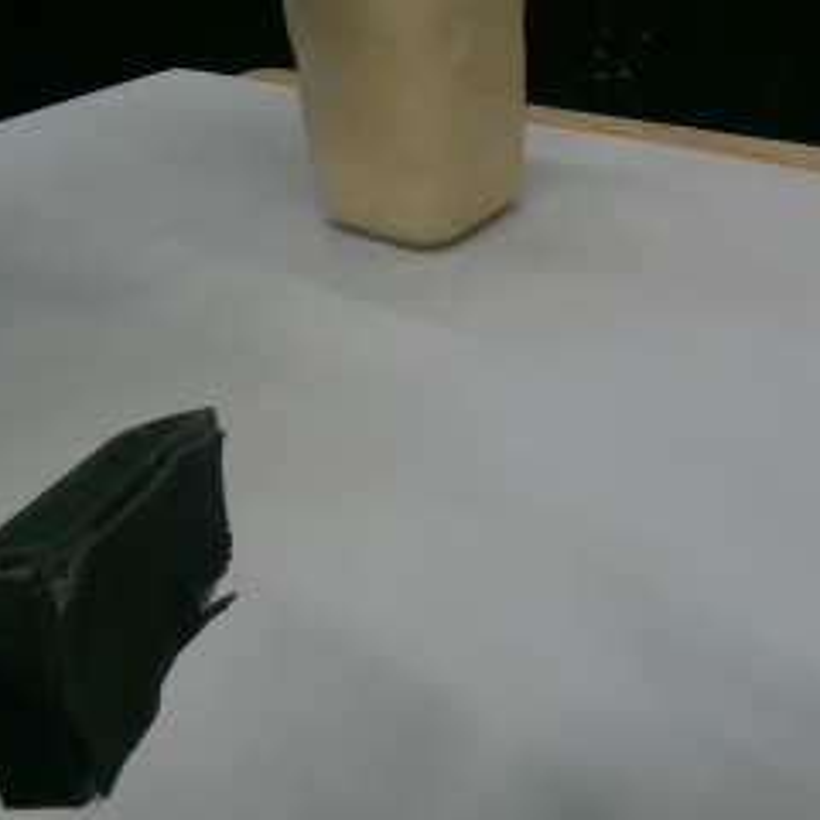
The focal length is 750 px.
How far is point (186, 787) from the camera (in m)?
0.153
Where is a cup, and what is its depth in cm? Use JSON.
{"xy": [415, 114], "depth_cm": 29.8}
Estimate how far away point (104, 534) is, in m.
0.067
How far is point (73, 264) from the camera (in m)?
0.351
